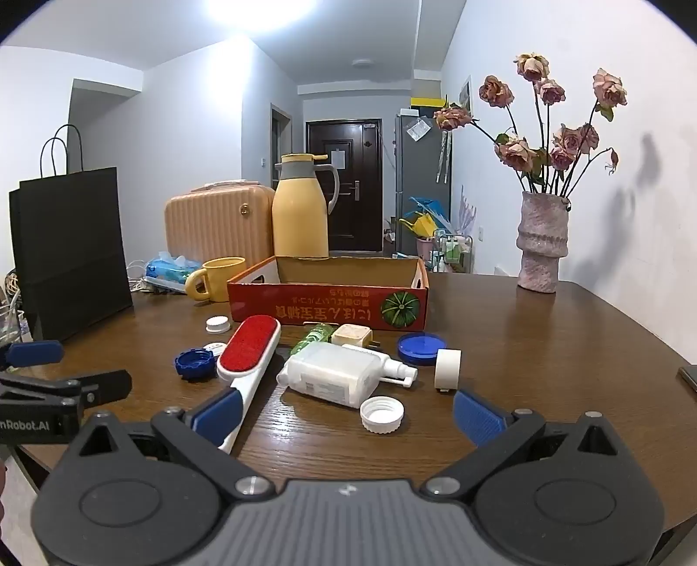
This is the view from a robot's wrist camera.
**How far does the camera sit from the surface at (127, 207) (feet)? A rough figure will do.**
around 10 feet

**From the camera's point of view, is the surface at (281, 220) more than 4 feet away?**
no

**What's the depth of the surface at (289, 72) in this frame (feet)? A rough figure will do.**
around 11 feet

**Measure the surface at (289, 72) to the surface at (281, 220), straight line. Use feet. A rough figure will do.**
around 14 feet

